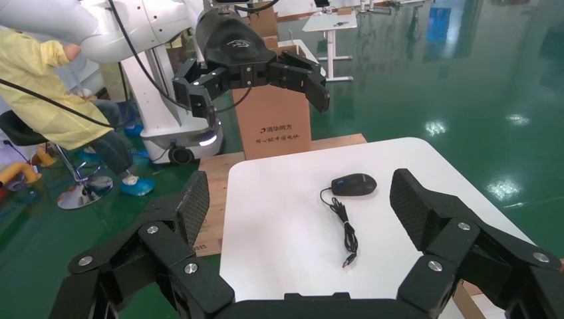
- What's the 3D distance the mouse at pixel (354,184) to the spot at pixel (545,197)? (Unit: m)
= 1.50
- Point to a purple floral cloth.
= not in frame
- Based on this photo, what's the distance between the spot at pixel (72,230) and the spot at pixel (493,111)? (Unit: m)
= 3.11
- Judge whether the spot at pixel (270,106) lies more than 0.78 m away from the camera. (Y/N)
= Y
